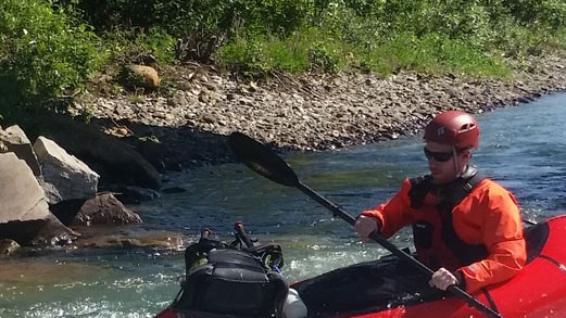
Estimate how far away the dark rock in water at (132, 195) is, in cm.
1034.4
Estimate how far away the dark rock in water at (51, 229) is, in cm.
864.8
